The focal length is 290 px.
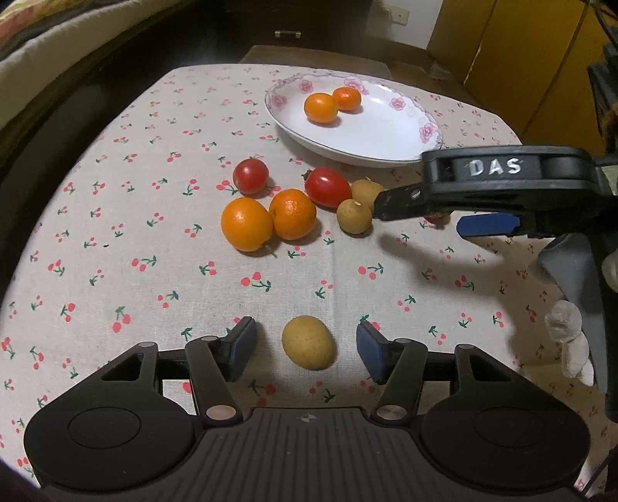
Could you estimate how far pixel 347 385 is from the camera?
0.160 m

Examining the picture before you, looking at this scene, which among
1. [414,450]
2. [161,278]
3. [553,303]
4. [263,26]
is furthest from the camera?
[263,26]

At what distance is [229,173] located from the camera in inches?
9.30

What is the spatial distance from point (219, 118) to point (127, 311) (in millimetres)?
227

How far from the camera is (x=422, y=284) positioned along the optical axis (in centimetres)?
20.5

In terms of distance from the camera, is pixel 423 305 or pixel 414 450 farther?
pixel 423 305

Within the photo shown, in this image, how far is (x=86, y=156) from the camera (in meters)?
0.226

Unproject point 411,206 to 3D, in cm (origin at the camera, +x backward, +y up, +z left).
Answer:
(-14.7, 2.9, -5.5)

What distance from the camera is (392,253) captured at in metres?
0.216

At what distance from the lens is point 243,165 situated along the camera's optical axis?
0.694 feet

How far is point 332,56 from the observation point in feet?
1.536

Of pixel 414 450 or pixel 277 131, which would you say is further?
pixel 277 131

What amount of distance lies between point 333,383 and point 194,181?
0.191 meters

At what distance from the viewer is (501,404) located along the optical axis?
0.054 meters

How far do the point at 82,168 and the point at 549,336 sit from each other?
1.580 ft

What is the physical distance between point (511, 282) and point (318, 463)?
253mm

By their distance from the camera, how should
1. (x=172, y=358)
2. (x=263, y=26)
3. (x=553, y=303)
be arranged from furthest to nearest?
(x=263, y=26), (x=553, y=303), (x=172, y=358)

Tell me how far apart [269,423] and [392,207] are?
0.436ft

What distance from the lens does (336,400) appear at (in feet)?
0.505

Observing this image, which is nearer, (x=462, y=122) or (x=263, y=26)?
(x=462, y=122)

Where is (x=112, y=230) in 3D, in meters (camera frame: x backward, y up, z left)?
(-0.189, 0.024, 0.155)

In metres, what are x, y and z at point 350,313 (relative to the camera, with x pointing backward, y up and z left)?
(-0.185, -0.034, -0.027)

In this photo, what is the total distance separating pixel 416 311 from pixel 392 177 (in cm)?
13.6
